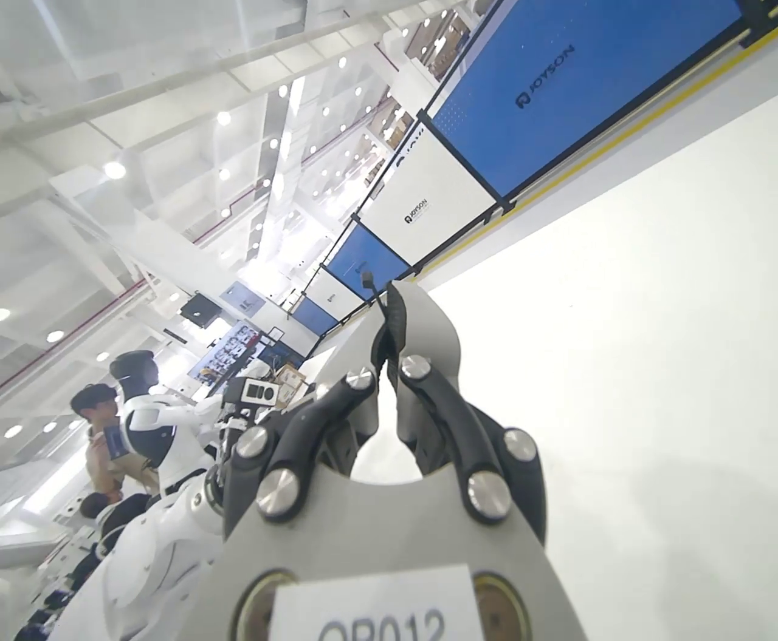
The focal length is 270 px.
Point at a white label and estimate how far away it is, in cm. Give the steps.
Location: (420, 604)
Edges: (274, 603), (476, 603)
Span in the image = 476 - 274 = 202 px
Real span ~ 3.2 cm
Distance = focal length * real span / span in the image = 270 * 3.2 / 202 = 4.3 cm
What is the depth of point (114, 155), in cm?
281.8
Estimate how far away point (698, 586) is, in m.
0.13
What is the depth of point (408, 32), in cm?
518.9
